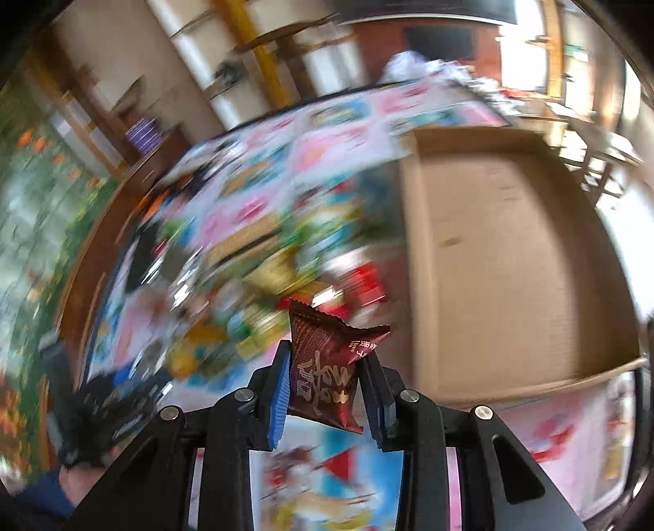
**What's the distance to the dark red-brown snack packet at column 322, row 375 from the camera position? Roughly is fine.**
I'd say 10 cm.

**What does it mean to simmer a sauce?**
Cook it gently just below boiling

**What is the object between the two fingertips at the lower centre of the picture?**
A small dark red-brown packet

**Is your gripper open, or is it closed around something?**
Closed around something

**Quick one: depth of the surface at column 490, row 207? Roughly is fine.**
Its depth is about 21 cm.

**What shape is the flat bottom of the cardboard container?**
It is roughly rectangular, though the lens makes it look curved.

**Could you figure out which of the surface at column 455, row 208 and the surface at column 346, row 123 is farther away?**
The surface at column 346, row 123, I'd say.

